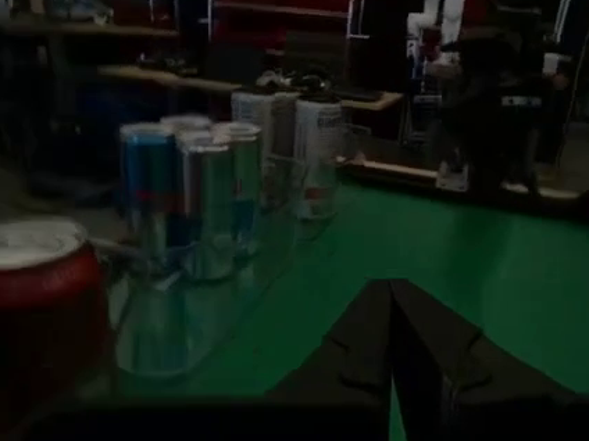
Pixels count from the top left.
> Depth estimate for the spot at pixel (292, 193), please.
It's about 595 millimetres away.
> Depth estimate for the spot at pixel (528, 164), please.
It's about 680 millimetres away.
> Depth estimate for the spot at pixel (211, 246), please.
It's about 432 millimetres away.
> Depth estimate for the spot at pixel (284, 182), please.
It's about 591 millimetres away.
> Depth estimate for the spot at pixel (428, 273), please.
It's about 480 millimetres away.
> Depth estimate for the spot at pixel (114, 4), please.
It's about 3950 millimetres away.
